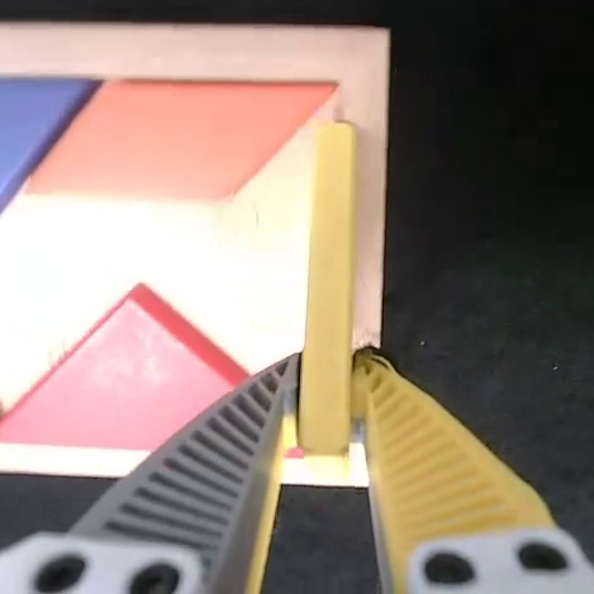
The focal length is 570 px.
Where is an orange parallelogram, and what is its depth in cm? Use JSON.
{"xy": [179, 138], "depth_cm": 13.9}
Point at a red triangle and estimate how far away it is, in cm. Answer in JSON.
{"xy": [128, 372], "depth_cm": 16.6}
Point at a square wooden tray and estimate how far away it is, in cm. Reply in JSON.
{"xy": [367, 62], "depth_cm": 12.8}
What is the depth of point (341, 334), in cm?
12.3
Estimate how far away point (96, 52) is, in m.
0.132
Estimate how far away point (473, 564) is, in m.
0.073
